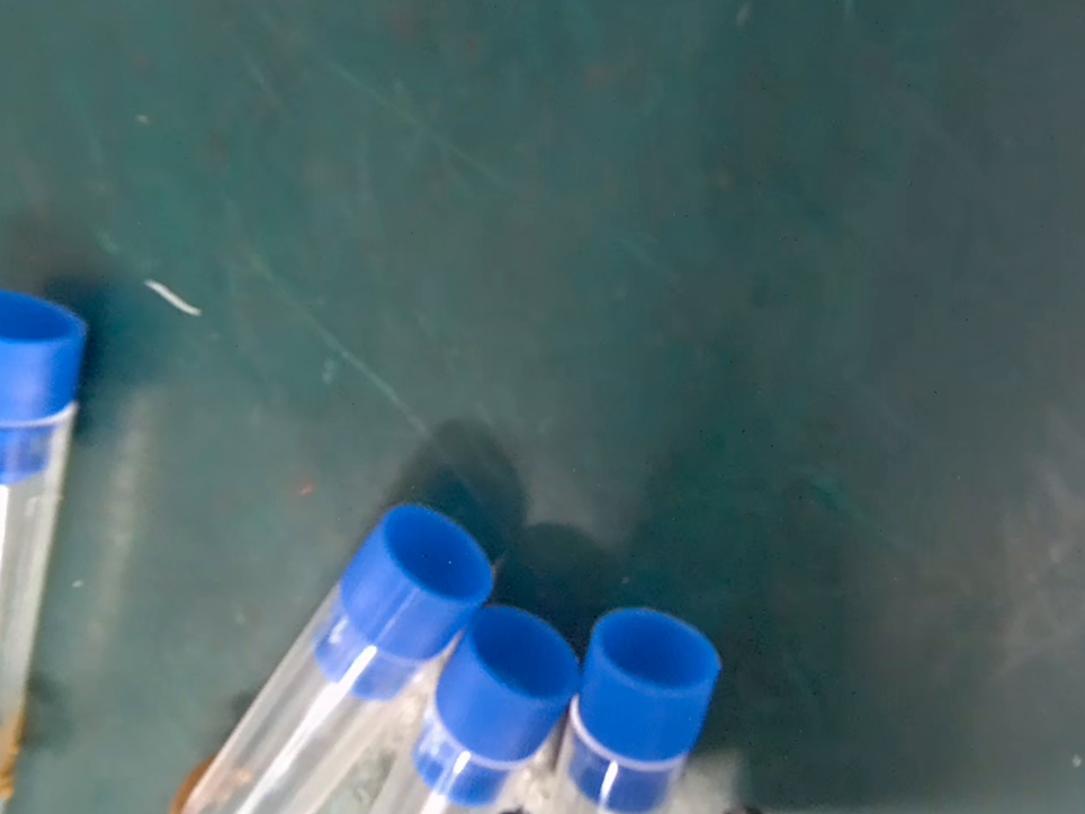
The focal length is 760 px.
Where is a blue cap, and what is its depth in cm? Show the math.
Location: (654, 661)
Endpoints: (584, 669), (709, 705)
Size in the image = sqrt((709 - 584)^2 + (705 - 669)^2) = 130 px
True size: about 1.5 cm
Distance = focal length * true size / size in the image = 760 * 1.5 / 130 = 8.8 cm
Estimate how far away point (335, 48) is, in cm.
8.8
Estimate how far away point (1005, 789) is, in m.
0.099
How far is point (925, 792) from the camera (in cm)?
10.1
